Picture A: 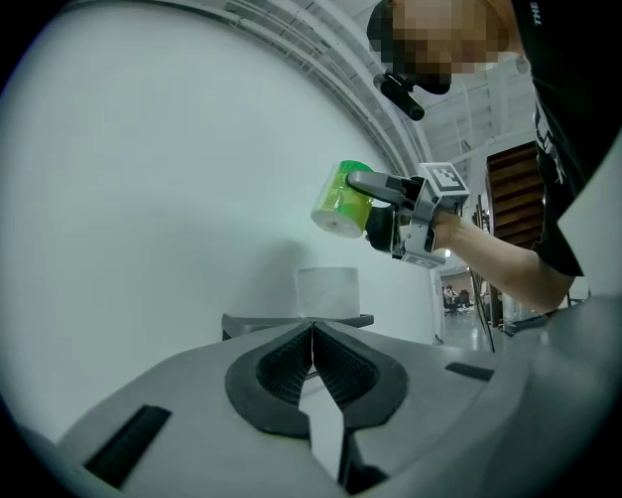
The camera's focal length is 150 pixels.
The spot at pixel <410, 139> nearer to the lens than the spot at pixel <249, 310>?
No.
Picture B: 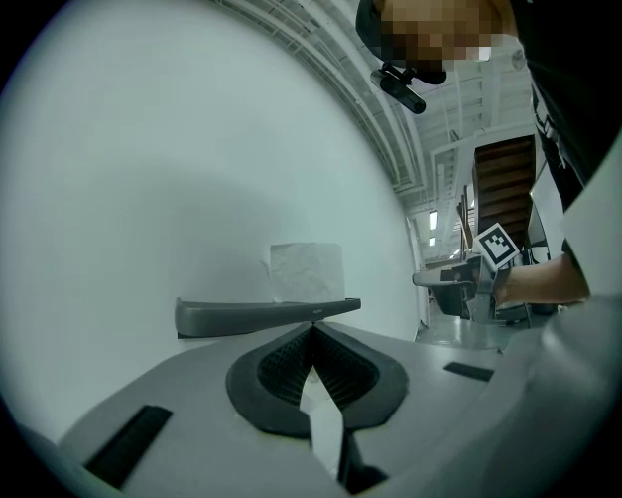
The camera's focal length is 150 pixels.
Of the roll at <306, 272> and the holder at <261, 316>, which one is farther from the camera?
The roll is the more distant one.
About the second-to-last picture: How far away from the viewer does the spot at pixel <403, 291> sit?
The spot at pixel <403, 291> sits about 81.0 centimetres away.
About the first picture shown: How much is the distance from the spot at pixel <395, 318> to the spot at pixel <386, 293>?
Approximately 16.1 centimetres.
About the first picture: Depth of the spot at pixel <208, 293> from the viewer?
17.7 centimetres from the camera.
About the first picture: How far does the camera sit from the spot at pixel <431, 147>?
Approximately 146.8 centimetres.
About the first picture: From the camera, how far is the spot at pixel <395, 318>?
The spot at pixel <395, 318> sits about 63.0 centimetres away.
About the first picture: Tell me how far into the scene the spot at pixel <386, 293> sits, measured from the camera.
About 60.3 centimetres from the camera.
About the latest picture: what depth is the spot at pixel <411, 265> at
It's roughly 199.2 centimetres from the lens.
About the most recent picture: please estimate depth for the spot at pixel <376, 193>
Maybe 99.3 centimetres.
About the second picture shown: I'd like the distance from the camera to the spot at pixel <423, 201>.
That's 258.9 centimetres.
